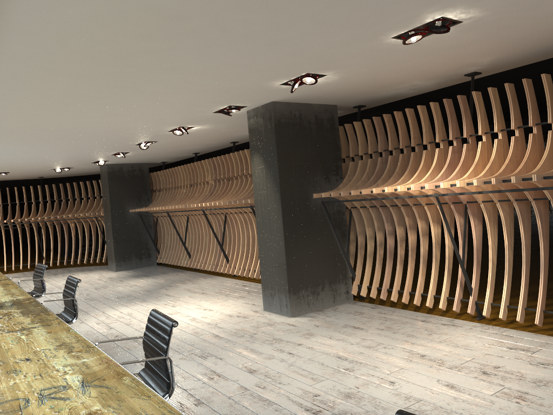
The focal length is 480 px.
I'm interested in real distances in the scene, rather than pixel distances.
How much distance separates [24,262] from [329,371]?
643 inches

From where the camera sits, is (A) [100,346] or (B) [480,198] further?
(A) [100,346]

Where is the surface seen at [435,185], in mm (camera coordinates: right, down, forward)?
(1653, -148, 4993)

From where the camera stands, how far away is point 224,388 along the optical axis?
397cm

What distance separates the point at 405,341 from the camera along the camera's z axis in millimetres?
4801

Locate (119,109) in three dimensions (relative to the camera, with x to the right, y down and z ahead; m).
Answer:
(-1.92, -1.09, 5.87)

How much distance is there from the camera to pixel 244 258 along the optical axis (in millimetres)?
9362

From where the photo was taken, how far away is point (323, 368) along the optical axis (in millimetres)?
4247

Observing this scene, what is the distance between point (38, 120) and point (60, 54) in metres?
2.80

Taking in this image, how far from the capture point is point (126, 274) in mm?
11557

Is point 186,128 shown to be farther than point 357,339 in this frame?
Yes

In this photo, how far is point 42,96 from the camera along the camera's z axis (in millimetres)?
4897

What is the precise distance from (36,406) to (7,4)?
2.19m

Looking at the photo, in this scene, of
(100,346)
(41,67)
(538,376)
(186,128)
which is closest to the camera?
(538,376)

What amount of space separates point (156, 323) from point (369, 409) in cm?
161

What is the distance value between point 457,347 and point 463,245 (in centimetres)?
121

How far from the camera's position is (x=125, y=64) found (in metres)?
4.05

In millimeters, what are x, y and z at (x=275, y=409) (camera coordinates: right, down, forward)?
(-10, 1537, 3506)

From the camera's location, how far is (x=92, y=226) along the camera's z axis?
14226 mm

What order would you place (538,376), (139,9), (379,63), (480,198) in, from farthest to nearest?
(480,198) > (379,63) > (538,376) > (139,9)

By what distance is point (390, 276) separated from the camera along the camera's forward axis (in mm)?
6398

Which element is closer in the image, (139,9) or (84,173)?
(139,9)

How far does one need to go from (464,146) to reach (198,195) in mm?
6573
